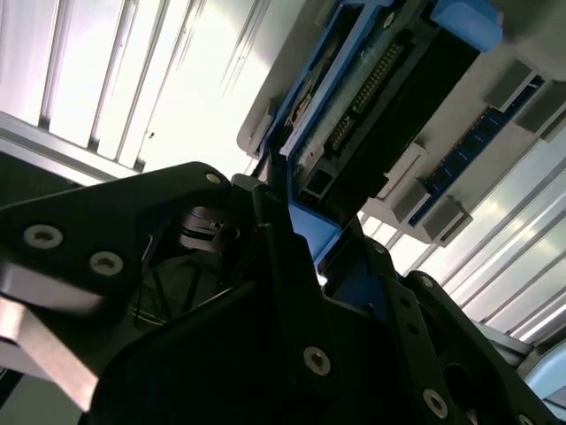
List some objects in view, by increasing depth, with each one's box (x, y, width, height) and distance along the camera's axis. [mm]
- light blue plastic object: [431, 0, 71, 52], 83 mm
- dark blue plastic part: [333, 261, 53, 60], 109 mm
- light blue plastic object: [289, 202, 52, 63], 121 mm

